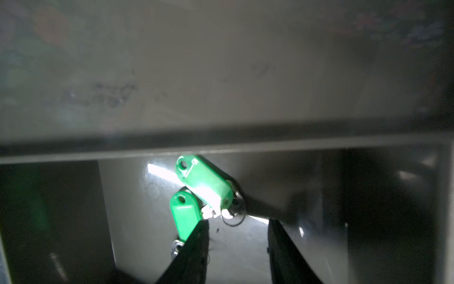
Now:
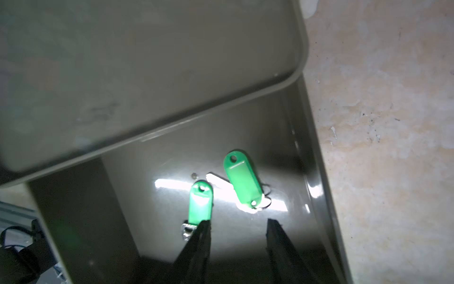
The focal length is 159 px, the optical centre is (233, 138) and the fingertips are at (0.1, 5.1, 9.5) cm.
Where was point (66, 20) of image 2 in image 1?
out of view
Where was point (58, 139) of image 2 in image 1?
[36, 116]
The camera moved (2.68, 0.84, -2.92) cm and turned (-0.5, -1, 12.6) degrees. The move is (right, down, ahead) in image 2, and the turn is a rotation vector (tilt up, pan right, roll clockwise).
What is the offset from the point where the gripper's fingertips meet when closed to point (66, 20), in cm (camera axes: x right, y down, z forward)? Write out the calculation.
In image 1: out of view, so can't triangulate
Depth ≈ 8.0 cm
Right of the camera ≈ -8.5 cm
Down from the camera ≈ -5.5 cm
From the fingertips = (right, down, depth) - fingertips = (-8.5, -5.5, 8.0) - (0.1, 5.1, 9.5) = (-8.6, -10.6, -1.5) cm
Would closing now pinch that exact spot? no
